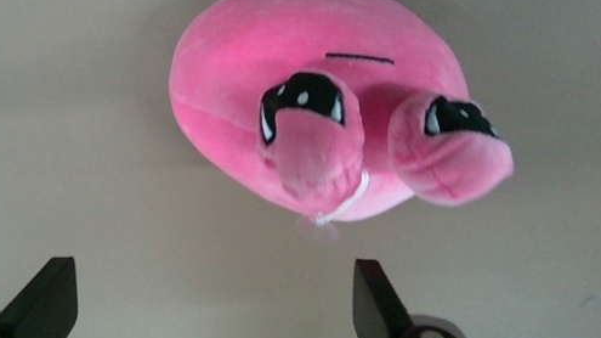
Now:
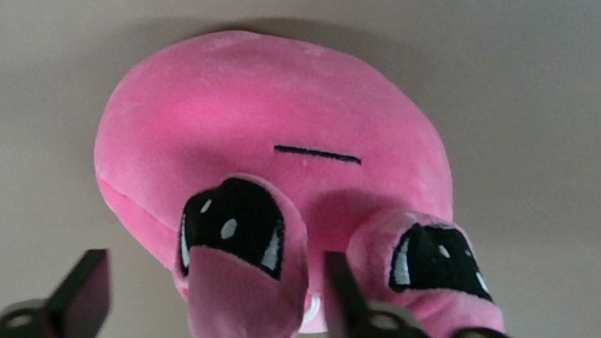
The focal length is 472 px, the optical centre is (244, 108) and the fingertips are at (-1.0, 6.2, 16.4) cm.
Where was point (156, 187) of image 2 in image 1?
[231, 97]
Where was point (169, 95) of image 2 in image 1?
[235, 26]
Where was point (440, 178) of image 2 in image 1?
[458, 75]
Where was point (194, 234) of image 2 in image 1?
[276, 106]
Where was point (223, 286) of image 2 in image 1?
[306, 129]
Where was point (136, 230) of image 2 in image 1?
[213, 140]
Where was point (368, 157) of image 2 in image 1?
[399, 59]
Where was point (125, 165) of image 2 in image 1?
[203, 85]
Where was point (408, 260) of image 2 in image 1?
[437, 116]
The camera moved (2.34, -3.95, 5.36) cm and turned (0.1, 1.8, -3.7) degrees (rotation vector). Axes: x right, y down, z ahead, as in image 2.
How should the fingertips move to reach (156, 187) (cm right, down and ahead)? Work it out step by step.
Same point in image 1: (231, 97)
Lens distortion: small
Without the rotation = (231, 97) rotated by (-0.1, -1.8, 3.7) degrees = (217, 97)
Disparity in y = 97 − 187 = -90 px
Pixels from centre = 97 − 108 = -11 px
Depth = (focal length × move down − pixels from centre × move ahead) / disparity = (472 × (-3.95) − (-11) × 5.36) / (-90) = (-1864.4 − (-58.96)) / (-90) = -1805.44 / (-90) = 20.1 cm
Right of the camera = (x − centre x) × depth / focal length = (156 − 244) × 20.1 / 472 = -3.7 cm
Down from the camera = (y − centre y) × depth / focal length = (187 − 108) × 20.1 / 472 = 3.4 cm
From the fingertips = (right, down, depth) − fingertips = (-3.7, 3.4, 20.1) − (-1.0, 6.2, 16.4) = (-2.7, -2.8, 3.7) cm
If I closed now, would that point be between the fingertips? no
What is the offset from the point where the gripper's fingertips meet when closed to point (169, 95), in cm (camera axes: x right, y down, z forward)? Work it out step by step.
Same point in image 1: (235, 26)
Lens distortion: small
Without the rotation = (235, 26) rotated by (-0.1, -1.8, 3.7) degrees = (225, 26)
Disparity in y = 26 − 95 = -69 px
Pixels from centre = 26 − 108 = -82 px
Depth = (focal length × move down − pixels from centre × move ahead) / disparity = (472 × (-3.95) − (-82) × 5.36) / (-69) = (-1864.4 − (-439.52)) / (-69) = -1424.88 / (-69) = 20.7 cm
Right of the camera = (x − centre x) × depth / focal length = (169 − 244) × 20.7 / 472 = -3.3 cm
Down from the camera = (y − centre y) × depth / focal length = (95 − 108) × 20.7 / 472 = -0.6 cm
From the fingertips = (right, down, depth) − fingertips = (-3.3, -0.6, 20.7) − (-1.0, 6.2, 16.4) = (-2.3, -6.8, 4.3) cm
If I closed now, would that point be between the fingertips? no
